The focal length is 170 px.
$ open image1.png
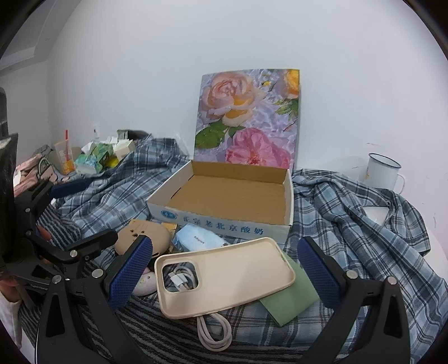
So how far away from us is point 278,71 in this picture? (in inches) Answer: about 14.4 inches
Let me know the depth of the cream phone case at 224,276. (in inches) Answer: about 6.6 inches
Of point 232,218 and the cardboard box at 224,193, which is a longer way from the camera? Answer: the cardboard box at 224,193
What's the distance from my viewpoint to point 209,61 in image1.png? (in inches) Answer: about 17.9 inches
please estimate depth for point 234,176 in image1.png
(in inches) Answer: about 16.1 inches
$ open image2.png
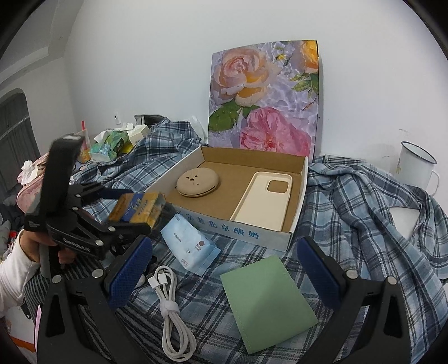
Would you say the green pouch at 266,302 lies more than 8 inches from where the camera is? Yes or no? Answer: no
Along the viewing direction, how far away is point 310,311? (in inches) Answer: about 4.5 inches
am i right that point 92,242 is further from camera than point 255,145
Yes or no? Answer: no
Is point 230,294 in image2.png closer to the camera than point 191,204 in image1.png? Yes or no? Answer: yes
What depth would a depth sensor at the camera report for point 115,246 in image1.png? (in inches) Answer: about 7.2 inches
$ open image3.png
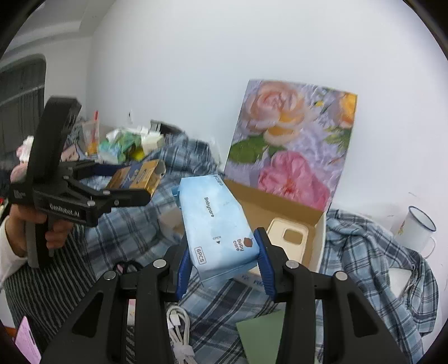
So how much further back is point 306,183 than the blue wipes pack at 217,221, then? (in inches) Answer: about 9.9 inches
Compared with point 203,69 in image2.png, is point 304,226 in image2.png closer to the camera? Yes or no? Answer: yes
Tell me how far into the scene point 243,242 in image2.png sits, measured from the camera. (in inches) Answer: about 8.4 inches
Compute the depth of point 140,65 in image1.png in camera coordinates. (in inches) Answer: about 21.4 inches
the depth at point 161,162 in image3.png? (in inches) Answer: about 7.8 inches
